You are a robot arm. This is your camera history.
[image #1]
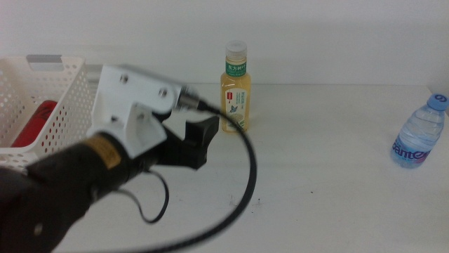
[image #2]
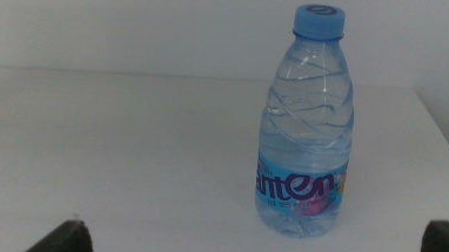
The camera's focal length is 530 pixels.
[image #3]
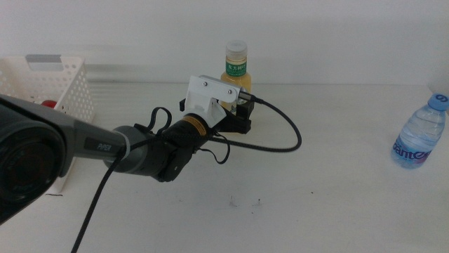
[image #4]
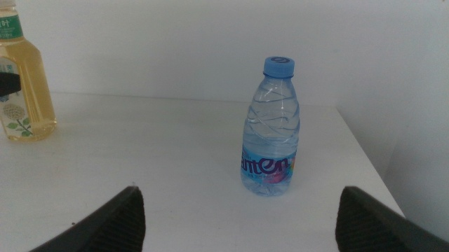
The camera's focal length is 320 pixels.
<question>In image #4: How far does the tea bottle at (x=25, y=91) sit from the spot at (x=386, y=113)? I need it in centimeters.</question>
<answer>64.3 centimetres</answer>
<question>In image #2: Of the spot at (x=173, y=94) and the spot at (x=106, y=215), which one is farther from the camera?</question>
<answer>the spot at (x=173, y=94)</answer>
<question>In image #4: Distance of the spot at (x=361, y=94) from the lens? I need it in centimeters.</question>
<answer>63.4 centimetres</answer>
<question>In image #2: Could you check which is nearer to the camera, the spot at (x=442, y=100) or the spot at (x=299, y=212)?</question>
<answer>the spot at (x=299, y=212)</answer>
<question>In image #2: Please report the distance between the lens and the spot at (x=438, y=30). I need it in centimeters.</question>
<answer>61.0 centimetres</answer>
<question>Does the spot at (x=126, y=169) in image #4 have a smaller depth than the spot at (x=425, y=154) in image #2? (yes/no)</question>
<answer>yes</answer>
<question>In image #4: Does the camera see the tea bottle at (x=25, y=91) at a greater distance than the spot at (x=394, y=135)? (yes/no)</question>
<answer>no</answer>
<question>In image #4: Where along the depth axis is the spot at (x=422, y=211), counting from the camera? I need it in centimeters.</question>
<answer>56.0 centimetres</answer>
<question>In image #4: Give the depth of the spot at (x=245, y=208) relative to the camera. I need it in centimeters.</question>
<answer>38.1 centimetres</answer>
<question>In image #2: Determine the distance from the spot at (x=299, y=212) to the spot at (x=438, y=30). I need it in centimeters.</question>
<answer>34.8 centimetres</answer>
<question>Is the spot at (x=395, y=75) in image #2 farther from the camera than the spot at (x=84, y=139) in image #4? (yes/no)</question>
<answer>yes</answer>
